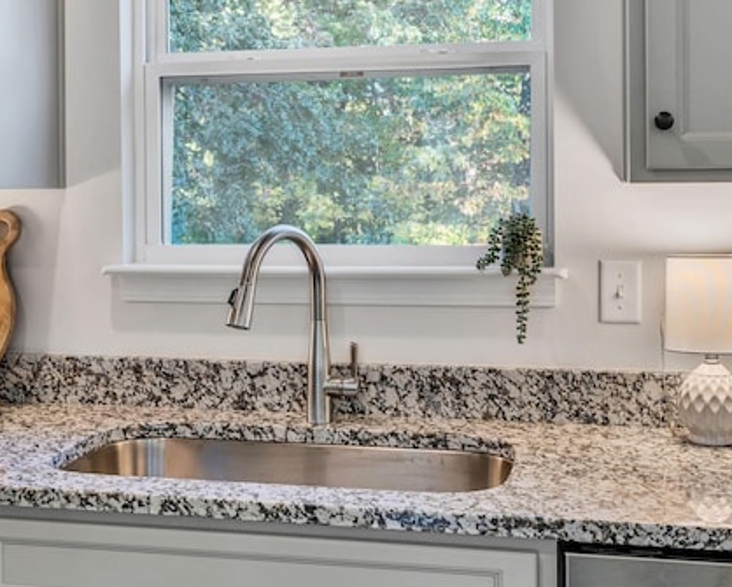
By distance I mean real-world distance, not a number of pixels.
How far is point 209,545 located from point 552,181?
1.06 meters

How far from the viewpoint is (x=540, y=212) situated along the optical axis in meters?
2.13

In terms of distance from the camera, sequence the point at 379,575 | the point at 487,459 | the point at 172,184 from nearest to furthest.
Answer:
the point at 379,575 → the point at 487,459 → the point at 172,184

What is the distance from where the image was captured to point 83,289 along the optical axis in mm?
2240

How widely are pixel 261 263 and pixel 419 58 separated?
1.85 feet

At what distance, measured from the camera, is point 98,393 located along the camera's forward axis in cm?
223

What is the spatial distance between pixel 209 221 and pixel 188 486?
84 centimetres

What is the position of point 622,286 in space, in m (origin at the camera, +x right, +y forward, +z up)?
(0.52, 2.03, 0.02)

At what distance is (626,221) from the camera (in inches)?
79.9

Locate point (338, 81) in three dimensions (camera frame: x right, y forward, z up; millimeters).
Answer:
(-61, 2203, 476)

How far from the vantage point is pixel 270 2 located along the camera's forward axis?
2226 mm

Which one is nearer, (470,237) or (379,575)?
(379,575)

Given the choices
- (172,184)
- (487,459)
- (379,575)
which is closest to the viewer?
(379,575)

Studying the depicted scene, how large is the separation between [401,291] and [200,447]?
53cm

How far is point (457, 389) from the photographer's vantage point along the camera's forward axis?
2088mm

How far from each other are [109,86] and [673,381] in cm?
136

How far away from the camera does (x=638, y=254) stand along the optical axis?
6.66 feet

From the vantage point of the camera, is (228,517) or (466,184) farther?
(466,184)

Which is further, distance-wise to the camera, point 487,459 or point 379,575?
point 487,459

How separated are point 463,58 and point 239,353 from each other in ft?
2.65

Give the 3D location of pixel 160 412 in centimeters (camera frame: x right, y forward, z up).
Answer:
(-45, 215, -26)

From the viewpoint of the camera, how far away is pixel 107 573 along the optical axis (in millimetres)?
1575

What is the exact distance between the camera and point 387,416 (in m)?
2.11
